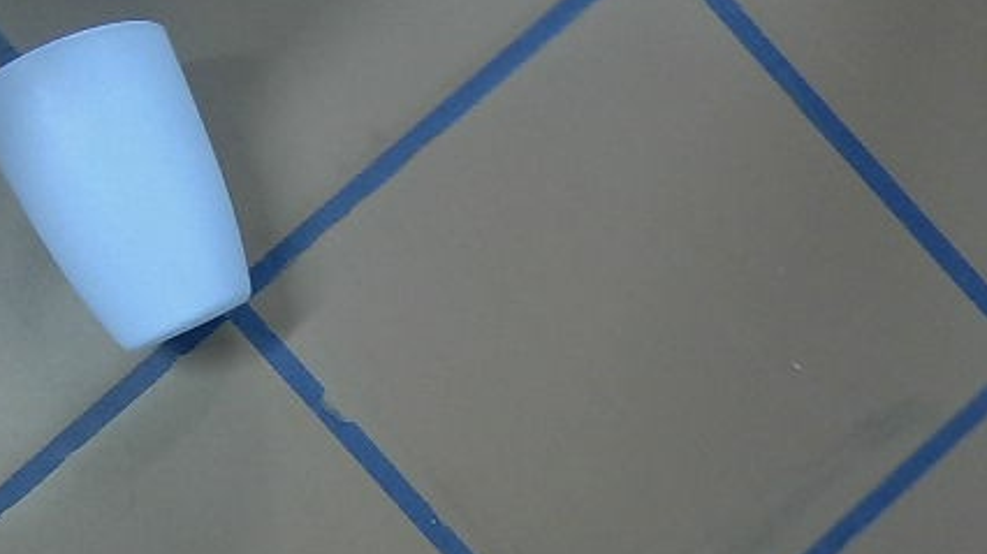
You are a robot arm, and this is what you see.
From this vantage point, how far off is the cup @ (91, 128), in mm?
374
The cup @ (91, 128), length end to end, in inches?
4.3
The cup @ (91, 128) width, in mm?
70
